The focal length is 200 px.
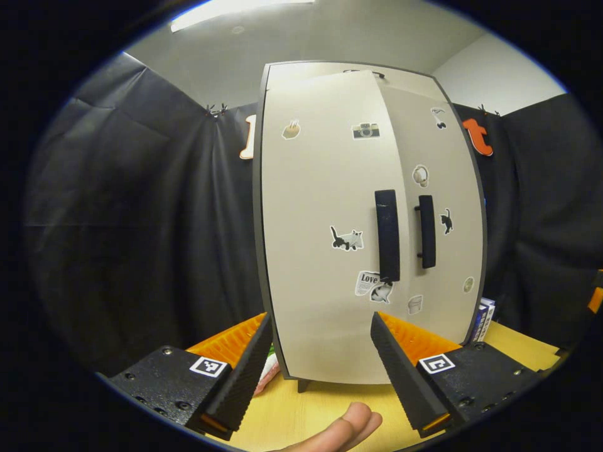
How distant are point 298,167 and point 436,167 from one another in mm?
274

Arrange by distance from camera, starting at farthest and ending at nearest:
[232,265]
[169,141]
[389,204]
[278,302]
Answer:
[232,265] > [169,141] > [278,302] > [389,204]

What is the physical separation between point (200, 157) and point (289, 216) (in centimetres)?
56.5

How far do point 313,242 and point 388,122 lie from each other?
24.8 cm

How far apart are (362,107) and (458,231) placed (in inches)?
13.31

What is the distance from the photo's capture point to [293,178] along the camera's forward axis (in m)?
0.315

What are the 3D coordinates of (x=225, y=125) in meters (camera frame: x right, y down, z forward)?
(-0.391, -0.564, 0.832)

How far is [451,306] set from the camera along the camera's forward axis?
326 millimetres

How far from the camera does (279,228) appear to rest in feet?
1.057

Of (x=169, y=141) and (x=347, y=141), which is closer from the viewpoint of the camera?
(x=347, y=141)

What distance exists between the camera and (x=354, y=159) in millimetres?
280

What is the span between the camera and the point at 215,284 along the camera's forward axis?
2.048 feet

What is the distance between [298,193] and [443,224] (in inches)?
11.18

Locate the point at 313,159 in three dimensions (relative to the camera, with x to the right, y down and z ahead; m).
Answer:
(0.018, -0.121, 0.303)

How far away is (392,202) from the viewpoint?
239 mm

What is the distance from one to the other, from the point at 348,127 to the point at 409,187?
159 millimetres

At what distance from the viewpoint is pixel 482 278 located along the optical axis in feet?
1.098

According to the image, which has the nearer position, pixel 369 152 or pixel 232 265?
pixel 369 152

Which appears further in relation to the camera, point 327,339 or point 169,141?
point 169,141

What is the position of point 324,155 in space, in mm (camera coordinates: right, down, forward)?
(34, -127, 297)

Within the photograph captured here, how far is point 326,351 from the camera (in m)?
0.298

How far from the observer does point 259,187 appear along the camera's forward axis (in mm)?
334

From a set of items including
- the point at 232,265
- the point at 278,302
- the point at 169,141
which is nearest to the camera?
the point at 278,302
